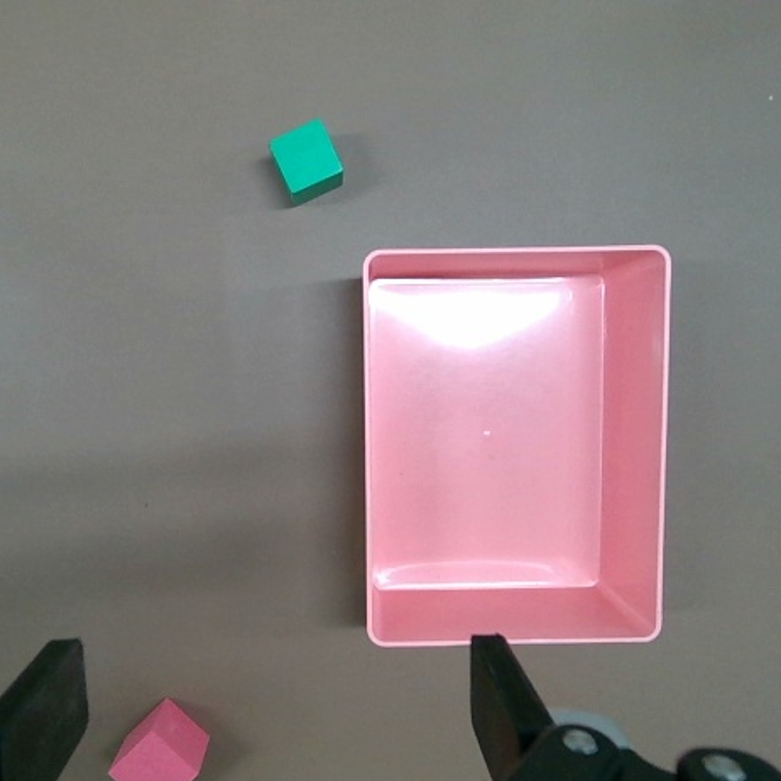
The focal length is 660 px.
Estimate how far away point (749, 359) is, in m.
0.606
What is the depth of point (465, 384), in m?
0.612
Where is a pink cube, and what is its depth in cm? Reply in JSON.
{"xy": [158, 761], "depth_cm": 58.8}
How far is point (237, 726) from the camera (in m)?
0.649
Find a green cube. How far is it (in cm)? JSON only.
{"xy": [305, 152], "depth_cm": 55.3}
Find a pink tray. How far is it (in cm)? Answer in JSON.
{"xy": [518, 359], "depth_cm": 60.9}
